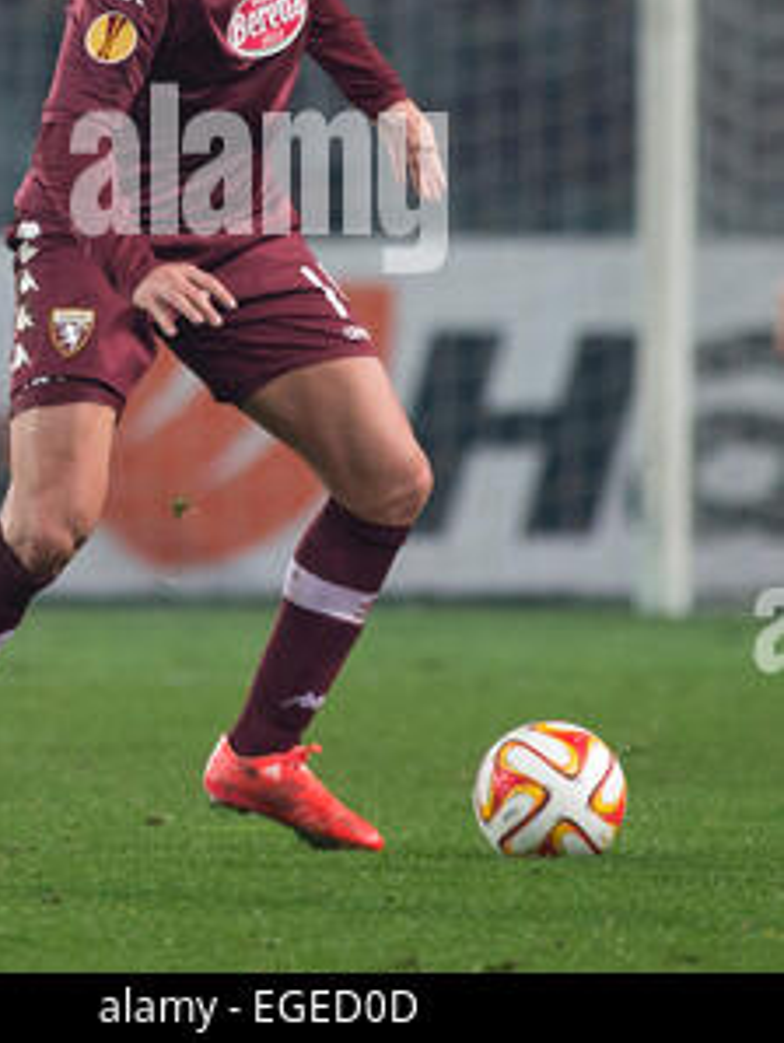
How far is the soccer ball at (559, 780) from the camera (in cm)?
913.3
